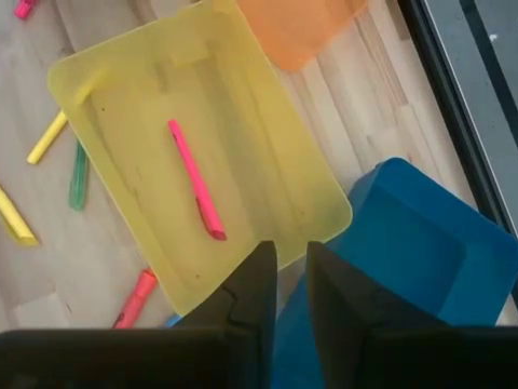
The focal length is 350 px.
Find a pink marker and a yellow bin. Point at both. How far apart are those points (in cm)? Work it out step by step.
Pink marker: at (204, 203), depth ≈ 36.6 cm
Yellow bin: at (182, 70), depth ≈ 38.5 cm
Difference across the image ≈ 14.8 cm
Depth difference = 38.5 - 36.6 = 1.9 cm
Straight-line distance = √(difference across the image² + depth difference²) = √(14.8² + 1.9²) = 14.9 cm
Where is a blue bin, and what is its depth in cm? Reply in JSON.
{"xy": [422, 243], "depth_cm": 42.0}
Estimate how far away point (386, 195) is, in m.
0.42
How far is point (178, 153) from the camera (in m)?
0.38
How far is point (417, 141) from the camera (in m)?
0.43
